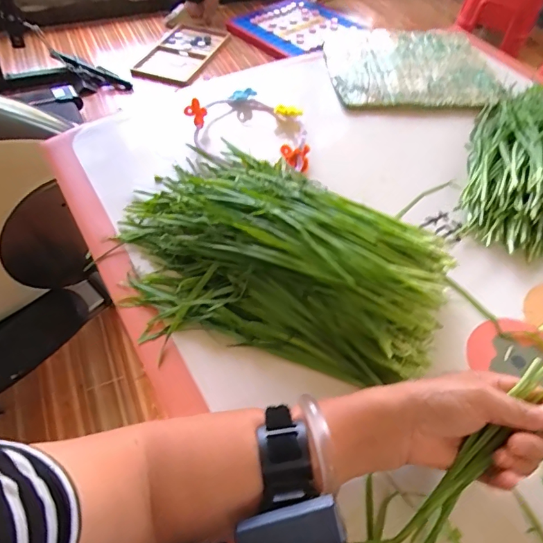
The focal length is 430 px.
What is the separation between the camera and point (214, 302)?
1.384 ft

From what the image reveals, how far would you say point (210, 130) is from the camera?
0.633m

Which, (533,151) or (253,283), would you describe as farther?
(533,151)

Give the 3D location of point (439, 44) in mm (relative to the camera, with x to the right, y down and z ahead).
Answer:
(309, -417, 793)

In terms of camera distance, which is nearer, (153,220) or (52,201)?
(153,220)

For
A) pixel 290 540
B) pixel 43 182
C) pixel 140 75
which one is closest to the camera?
pixel 290 540

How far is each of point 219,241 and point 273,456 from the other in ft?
0.705

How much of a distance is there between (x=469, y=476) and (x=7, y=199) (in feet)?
2.946

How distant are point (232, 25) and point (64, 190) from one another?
2.008m

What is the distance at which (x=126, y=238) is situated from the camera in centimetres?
48.2

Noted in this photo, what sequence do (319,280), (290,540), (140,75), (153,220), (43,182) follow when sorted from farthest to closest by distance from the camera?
(140,75)
(43,182)
(153,220)
(319,280)
(290,540)

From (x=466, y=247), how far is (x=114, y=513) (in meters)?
0.435

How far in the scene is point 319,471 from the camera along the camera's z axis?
0.986 feet

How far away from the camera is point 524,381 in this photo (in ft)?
1.074

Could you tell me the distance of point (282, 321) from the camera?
41.0cm

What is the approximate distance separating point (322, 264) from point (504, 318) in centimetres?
20.8

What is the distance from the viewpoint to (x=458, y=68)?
73.3 cm

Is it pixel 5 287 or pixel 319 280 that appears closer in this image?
pixel 319 280

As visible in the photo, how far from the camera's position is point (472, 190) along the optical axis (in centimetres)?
53.6

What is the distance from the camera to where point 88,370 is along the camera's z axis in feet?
3.338

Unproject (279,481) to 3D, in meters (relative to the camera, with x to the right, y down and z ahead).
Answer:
(0.006, 0.145, 0.298)

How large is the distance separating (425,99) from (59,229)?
0.786 m

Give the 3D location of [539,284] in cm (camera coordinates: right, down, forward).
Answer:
(29.2, 1.4, 47.0)
